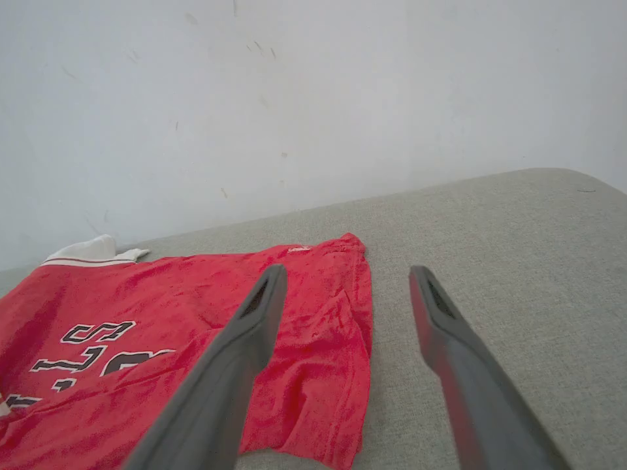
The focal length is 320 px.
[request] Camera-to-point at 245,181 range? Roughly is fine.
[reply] ~594 millimetres
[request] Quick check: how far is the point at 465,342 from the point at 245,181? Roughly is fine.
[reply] ~558 millimetres
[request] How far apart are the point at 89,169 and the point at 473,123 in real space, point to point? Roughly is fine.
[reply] ~663 millimetres
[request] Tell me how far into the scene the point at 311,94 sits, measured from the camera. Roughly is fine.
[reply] ~509 millimetres
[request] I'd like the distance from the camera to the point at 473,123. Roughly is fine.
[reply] ~531 millimetres
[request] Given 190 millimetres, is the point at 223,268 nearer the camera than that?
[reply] no
